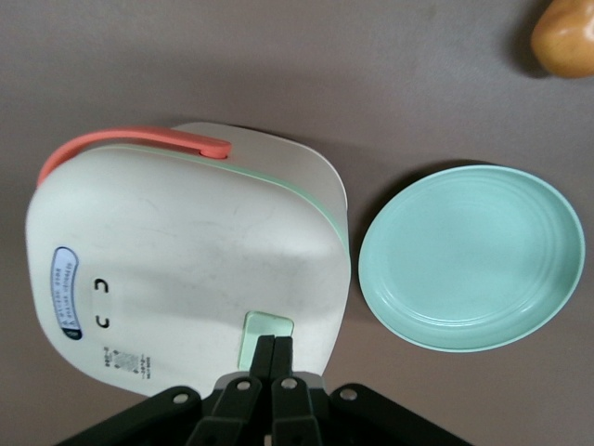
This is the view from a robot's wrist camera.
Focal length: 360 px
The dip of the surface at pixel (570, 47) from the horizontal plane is 34 degrees.
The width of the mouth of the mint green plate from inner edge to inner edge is 0.187 m.
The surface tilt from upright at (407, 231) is 83 degrees.
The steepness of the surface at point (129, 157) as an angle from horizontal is 66 degrees.
